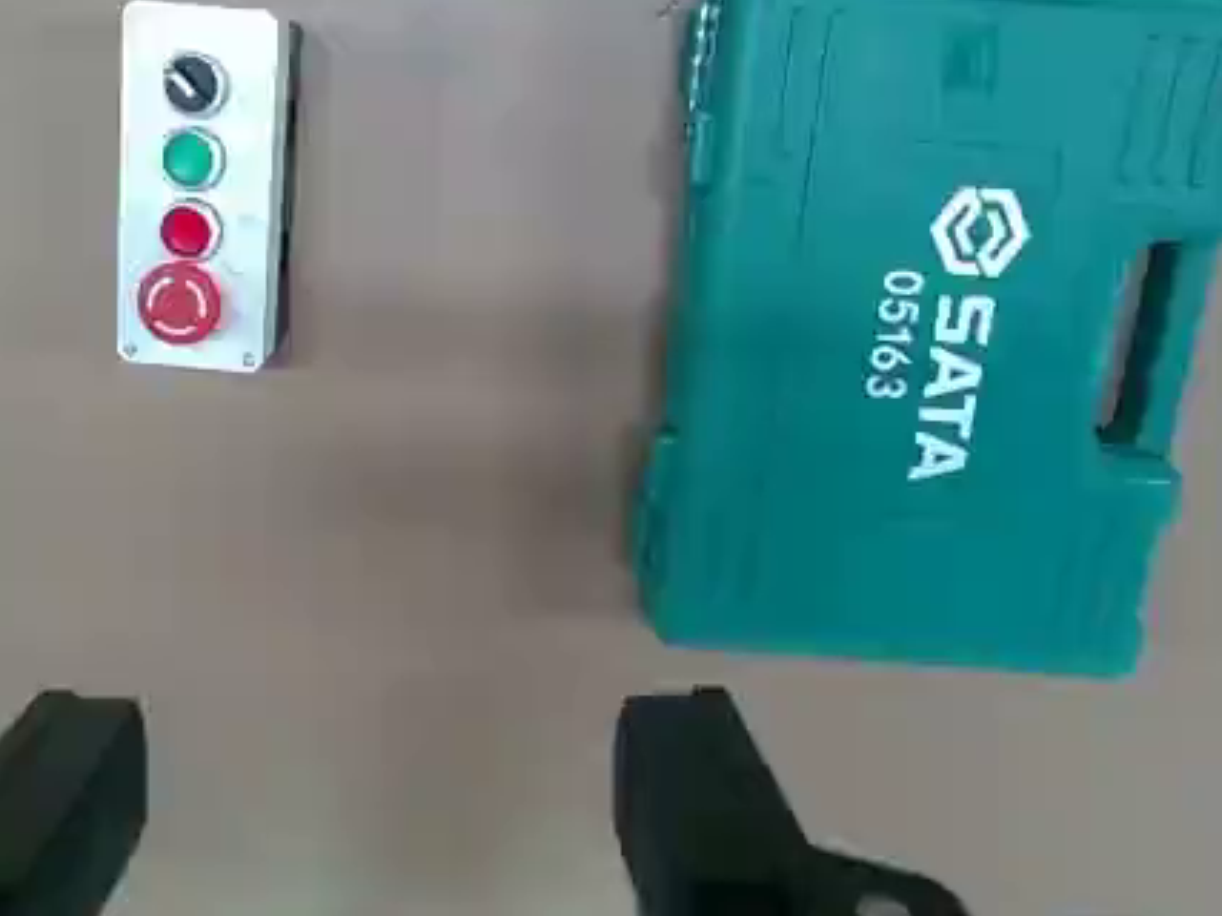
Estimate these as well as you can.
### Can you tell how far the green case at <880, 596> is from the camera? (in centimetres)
55.1 cm.

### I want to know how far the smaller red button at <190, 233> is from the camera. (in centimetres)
51.4 cm.

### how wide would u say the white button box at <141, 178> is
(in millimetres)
80 mm.

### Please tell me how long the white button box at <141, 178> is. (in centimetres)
16.7 cm.

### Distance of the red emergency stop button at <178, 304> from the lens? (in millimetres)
519 mm.

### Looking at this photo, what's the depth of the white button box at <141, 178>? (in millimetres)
515 mm.

